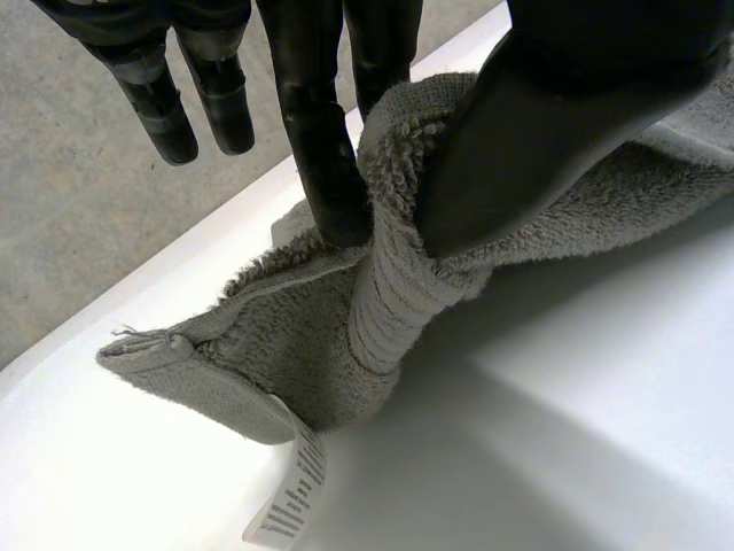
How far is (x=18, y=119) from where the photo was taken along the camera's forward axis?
55.5 cm

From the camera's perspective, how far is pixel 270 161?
2.338 feet

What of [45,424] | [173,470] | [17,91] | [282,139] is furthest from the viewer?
[282,139]

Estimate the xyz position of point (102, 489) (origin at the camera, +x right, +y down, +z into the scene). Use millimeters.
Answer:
(-168, 133, 282)

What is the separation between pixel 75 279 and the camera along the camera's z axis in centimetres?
62.8

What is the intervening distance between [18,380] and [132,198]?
0.889 feet

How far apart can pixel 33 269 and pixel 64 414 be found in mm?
319

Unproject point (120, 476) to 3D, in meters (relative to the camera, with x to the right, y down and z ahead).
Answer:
(-0.157, 0.126, 0.284)

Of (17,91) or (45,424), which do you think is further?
(17,91)

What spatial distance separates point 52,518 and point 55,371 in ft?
0.693

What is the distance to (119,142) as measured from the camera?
0.611 m

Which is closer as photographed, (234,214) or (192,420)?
(192,420)

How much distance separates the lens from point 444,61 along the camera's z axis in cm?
71.3

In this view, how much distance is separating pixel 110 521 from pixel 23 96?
0.544m

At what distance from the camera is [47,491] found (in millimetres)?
311

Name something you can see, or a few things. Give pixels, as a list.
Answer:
- towel (391,299)

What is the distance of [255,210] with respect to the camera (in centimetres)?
57.7

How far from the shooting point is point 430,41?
79.3 cm
